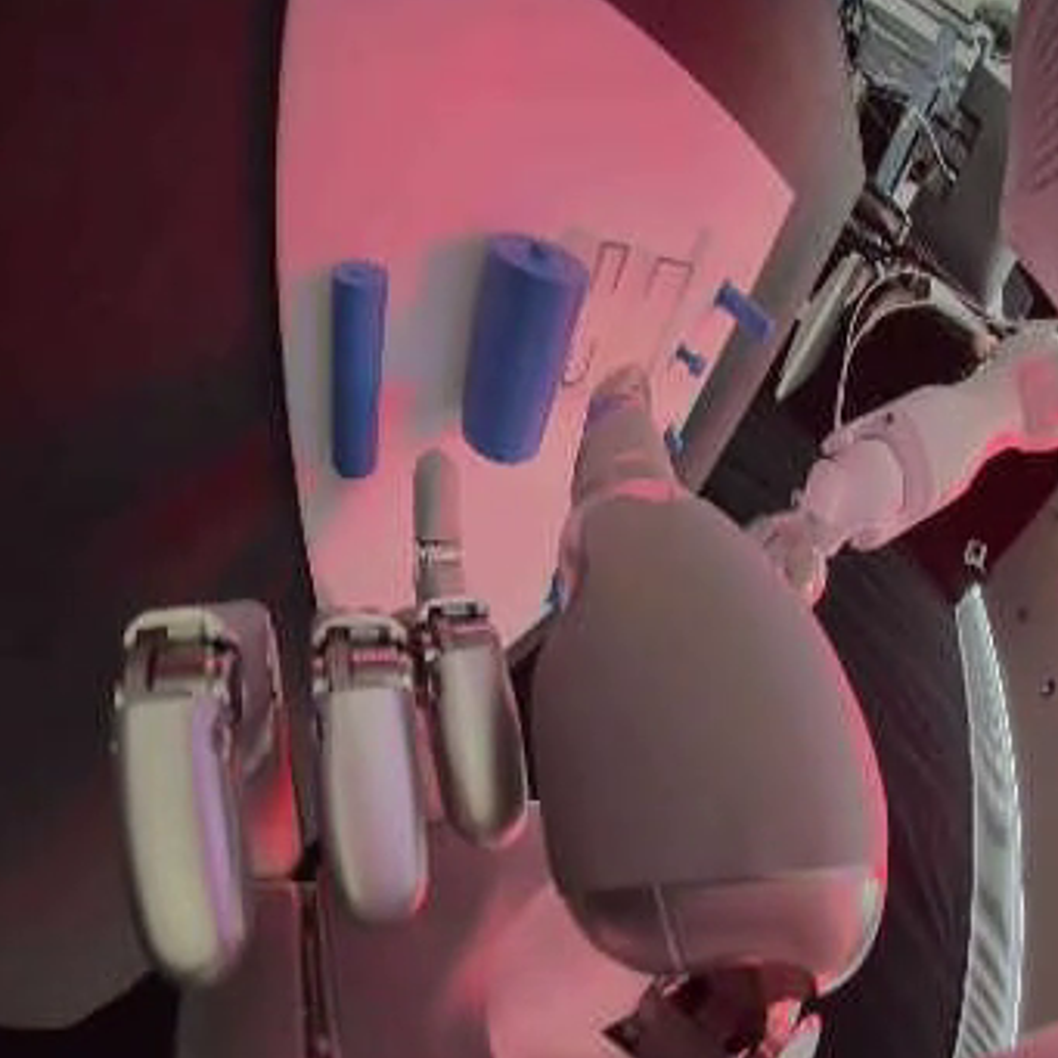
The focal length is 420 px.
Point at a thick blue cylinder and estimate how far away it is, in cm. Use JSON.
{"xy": [529, 345], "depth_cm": 12.3}
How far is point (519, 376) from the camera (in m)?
0.13
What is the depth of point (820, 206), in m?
0.34
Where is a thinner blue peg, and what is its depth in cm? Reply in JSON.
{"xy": [358, 367], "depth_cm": 9.8}
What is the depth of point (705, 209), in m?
0.19
